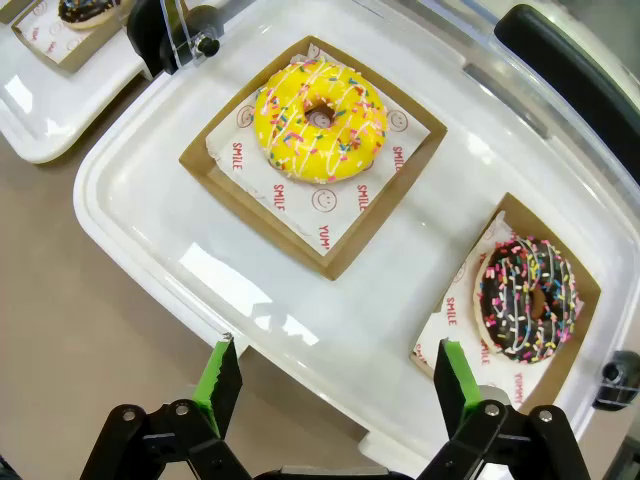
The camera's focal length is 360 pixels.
camera-to-point <591, 76> distance (centimeters): 6.8
camera-to-point <365, 238> distance (centimeters): 24.4
camera-to-point <517, 47> distance (centimeters): 7.6
camera-to-point <299, 294> distance (centimeters): 24.5
camera-to-point <24, 338> distance (centimeters): 22.0
